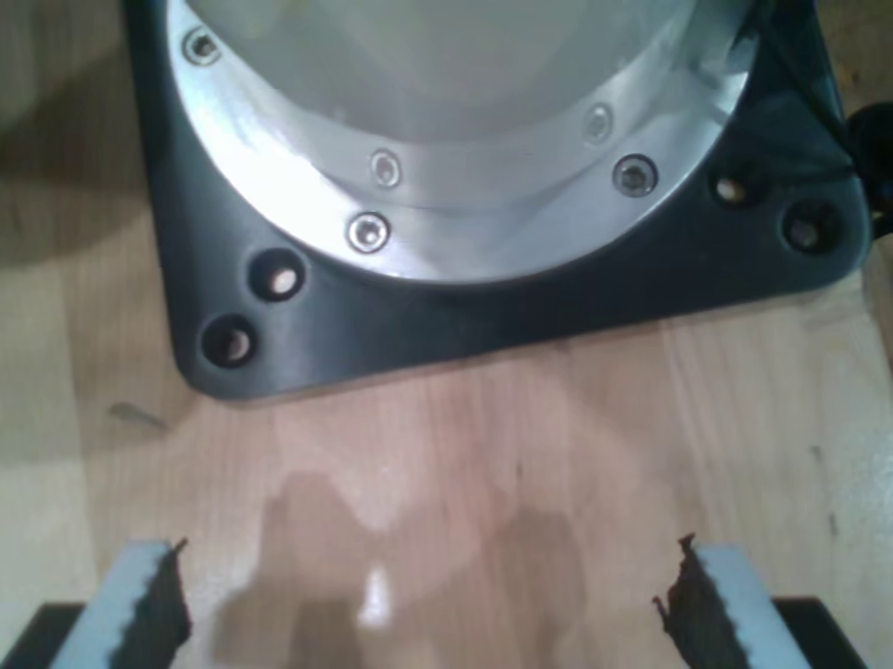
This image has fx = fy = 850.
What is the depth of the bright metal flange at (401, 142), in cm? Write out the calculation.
Real size ≈ 10.2 cm
Edges: (201, 142), (713, 142)
Size in the image = 713 - 201 = 512 px
Depth = focal length × real size / size in the image = 850 × 10.2 / 512 = 16.9 cm
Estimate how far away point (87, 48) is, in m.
0.197
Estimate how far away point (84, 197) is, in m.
0.192
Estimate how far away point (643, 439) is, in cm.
17.4
